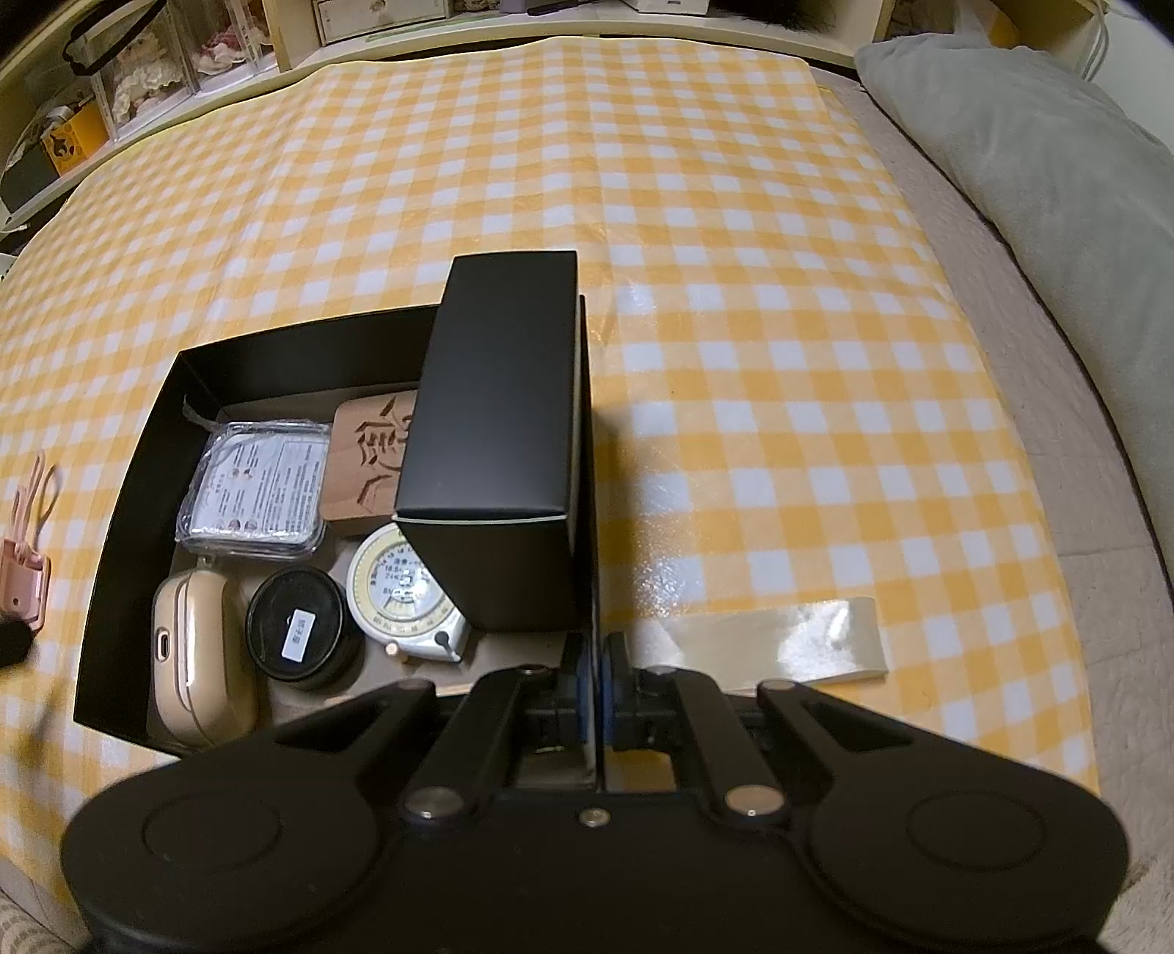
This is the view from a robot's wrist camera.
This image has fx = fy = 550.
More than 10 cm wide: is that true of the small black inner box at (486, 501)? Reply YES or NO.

NO

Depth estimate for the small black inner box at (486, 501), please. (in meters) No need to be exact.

0.12 m

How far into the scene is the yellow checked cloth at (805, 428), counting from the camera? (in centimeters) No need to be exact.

25 cm

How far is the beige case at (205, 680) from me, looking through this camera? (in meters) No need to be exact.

0.16 m

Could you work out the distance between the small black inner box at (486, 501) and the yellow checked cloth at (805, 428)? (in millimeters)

184 mm

